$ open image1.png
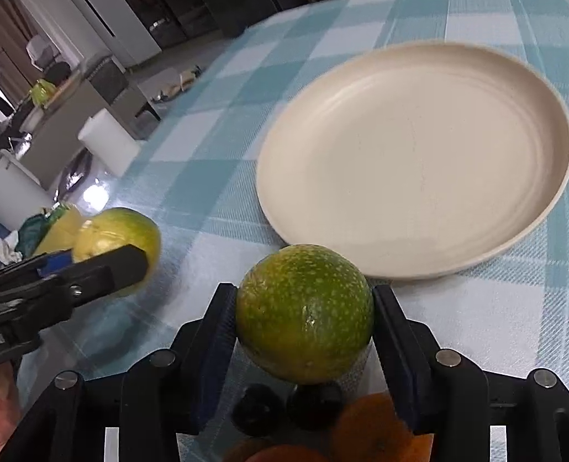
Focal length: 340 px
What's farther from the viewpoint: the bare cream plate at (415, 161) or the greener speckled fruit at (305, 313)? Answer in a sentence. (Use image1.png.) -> Looking at the bare cream plate at (415, 161) and the greener speckled fruit at (305, 313), the one further back is the bare cream plate.
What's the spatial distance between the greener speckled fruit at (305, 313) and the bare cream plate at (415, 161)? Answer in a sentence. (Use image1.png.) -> The 3D distance between the greener speckled fruit at (305, 313) and the bare cream plate at (415, 161) comes to 0.140 m.
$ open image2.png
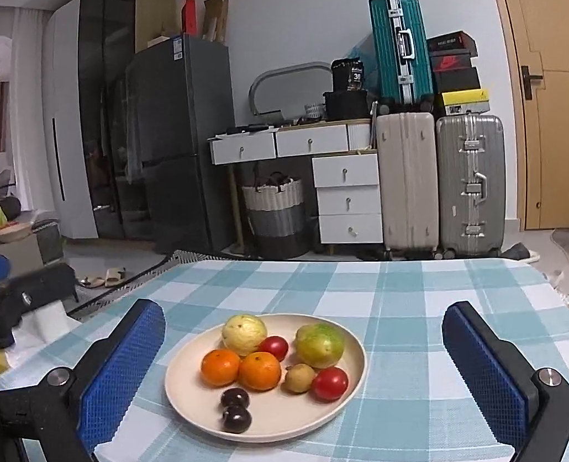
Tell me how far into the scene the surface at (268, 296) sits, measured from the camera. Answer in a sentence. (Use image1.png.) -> The camera is separated from the surface at (268, 296) by 0.101 m.
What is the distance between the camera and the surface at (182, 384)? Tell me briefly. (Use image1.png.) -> The surface at (182, 384) is at a depth of 0.070 m.
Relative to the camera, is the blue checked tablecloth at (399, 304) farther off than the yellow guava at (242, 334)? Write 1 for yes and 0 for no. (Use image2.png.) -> 1
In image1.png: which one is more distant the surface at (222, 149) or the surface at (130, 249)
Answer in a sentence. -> Of the surface at (222, 149) and the surface at (130, 249), the one sitting further away is the surface at (222, 149).
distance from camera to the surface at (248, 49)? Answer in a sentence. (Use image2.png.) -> Along the camera's viewing axis, the surface at (248, 49) is 2.461 m out.
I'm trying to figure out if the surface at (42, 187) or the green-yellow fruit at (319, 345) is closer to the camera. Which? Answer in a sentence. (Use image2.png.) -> Comparing how far the surface at (42, 187) and the green-yellow fruit at (319, 345) are from the camera, the nearer is the green-yellow fruit at (319, 345).
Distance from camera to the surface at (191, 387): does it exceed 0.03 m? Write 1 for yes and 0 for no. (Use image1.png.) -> 1
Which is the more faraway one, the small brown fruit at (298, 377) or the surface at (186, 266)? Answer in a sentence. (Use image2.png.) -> Between the surface at (186, 266) and the small brown fruit at (298, 377), the one that lies farther from the camera is the surface at (186, 266).
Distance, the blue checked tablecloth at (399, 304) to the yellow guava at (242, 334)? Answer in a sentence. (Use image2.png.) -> Measured in 3D, the distance from the blue checked tablecloth at (399, 304) to the yellow guava at (242, 334) is 0.225 m.
